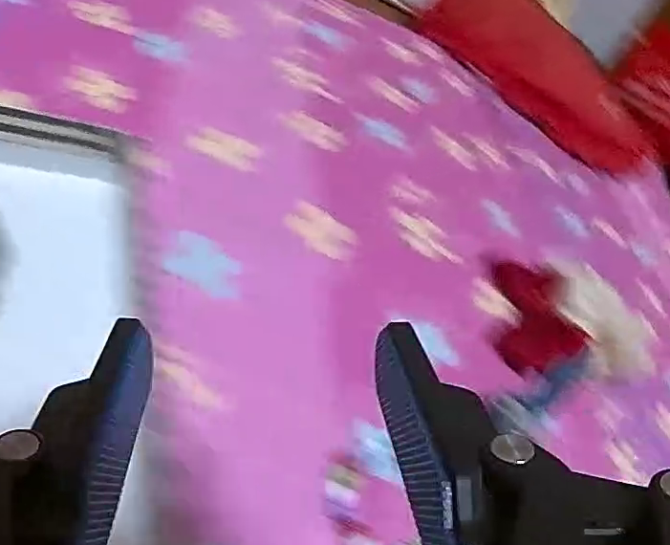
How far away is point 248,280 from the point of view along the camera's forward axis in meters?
0.319

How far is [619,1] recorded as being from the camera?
124.3cm

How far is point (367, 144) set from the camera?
0.475 metres

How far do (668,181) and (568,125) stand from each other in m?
0.664

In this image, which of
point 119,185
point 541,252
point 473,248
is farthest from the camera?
point 541,252

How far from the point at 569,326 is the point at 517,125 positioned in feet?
1.221

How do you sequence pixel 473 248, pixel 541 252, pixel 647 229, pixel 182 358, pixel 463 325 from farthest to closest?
1. pixel 647 229
2. pixel 541 252
3. pixel 473 248
4. pixel 463 325
5. pixel 182 358

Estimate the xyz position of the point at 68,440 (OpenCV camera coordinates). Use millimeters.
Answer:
(-37, 25, 75)

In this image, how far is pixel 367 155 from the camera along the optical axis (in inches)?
18.31

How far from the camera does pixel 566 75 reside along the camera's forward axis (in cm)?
77.5

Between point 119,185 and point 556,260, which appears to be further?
point 556,260

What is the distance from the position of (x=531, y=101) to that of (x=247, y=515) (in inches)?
26.83

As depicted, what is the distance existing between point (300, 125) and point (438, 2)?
1.832ft

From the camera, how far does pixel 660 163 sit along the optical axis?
1185 millimetres

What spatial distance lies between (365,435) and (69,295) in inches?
6.37

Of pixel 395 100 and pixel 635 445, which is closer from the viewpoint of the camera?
pixel 635 445

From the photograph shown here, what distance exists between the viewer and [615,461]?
397 mm

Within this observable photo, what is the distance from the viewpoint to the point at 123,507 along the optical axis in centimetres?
20.9

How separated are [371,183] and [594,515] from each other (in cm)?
38.5

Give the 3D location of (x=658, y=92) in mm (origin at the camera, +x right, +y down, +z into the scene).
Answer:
(807, -407, 1241)

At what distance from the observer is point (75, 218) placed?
0.902ft

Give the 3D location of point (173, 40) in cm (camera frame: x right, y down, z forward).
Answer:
(-12.6, -18.2, 42.6)

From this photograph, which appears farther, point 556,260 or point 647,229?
point 647,229
